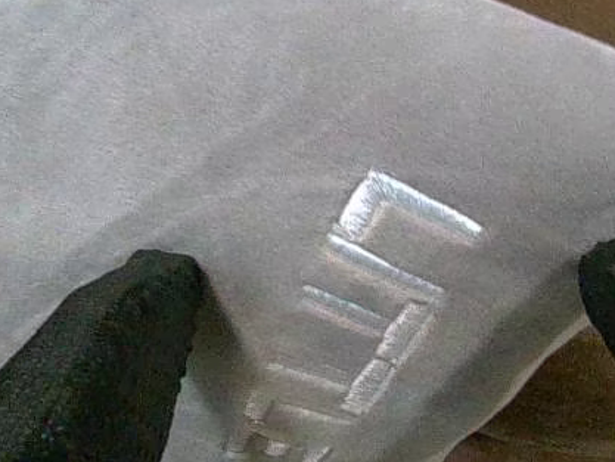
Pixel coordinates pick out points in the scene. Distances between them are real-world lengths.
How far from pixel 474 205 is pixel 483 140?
11 millimetres

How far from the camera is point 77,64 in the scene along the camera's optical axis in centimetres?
11.0

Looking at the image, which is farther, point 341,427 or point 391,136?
point 341,427

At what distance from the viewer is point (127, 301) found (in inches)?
3.20

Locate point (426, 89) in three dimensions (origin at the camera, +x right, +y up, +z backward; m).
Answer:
(0.020, 0.024, -0.097)

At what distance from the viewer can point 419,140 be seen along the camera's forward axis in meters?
0.10

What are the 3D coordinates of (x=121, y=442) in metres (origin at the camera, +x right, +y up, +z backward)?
(-0.022, -0.025, -0.074)

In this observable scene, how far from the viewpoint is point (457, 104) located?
97mm

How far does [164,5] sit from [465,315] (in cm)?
7.7

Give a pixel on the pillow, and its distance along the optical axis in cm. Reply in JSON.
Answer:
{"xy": [248, 95], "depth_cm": 10.0}

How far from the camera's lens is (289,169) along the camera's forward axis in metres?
0.10

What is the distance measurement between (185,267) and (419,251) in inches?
1.52

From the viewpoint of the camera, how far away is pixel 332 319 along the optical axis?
108 millimetres

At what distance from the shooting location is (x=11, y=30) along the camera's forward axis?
4.41 inches

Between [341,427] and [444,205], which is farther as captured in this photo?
[341,427]

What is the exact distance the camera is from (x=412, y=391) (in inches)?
4.57

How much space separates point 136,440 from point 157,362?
12mm
